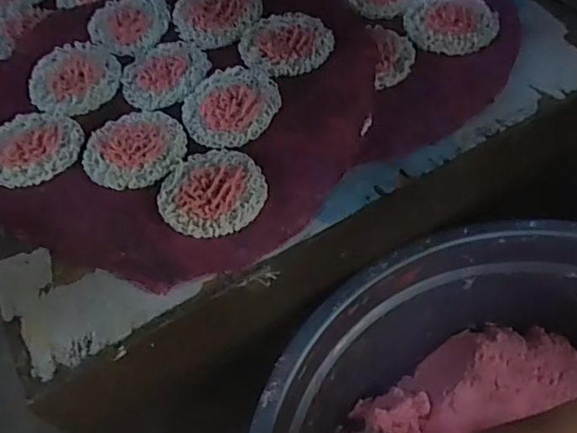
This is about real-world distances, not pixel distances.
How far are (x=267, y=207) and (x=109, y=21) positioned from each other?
272mm

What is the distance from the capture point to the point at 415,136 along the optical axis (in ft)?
1.426

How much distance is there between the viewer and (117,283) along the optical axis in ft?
1.246

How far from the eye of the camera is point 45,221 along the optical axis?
427 mm

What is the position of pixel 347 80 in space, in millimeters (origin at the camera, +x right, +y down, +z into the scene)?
(48, -109, 457)

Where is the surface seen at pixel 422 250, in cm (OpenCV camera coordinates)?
(10.8, 2.7, 45.0)

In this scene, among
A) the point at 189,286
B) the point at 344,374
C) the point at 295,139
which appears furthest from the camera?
the point at 344,374

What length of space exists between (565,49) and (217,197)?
0.312 m

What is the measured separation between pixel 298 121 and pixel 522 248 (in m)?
0.215

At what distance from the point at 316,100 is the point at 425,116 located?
87mm

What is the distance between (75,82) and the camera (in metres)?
0.506

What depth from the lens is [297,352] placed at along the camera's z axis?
0.406 meters

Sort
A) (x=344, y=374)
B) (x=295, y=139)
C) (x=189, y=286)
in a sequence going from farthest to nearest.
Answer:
(x=344, y=374)
(x=295, y=139)
(x=189, y=286)

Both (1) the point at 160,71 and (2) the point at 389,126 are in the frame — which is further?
(1) the point at 160,71

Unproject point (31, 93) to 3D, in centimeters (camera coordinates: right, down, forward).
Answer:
(-22.4, -10.7, 50.0)

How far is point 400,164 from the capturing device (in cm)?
41.6

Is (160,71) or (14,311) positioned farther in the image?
(160,71)

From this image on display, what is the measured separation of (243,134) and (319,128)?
6.3 centimetres

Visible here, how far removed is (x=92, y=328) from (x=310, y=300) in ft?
0.505

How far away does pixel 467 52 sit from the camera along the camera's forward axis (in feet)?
1.580

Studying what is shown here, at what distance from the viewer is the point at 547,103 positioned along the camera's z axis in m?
0.441

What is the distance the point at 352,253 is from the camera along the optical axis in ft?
1.375
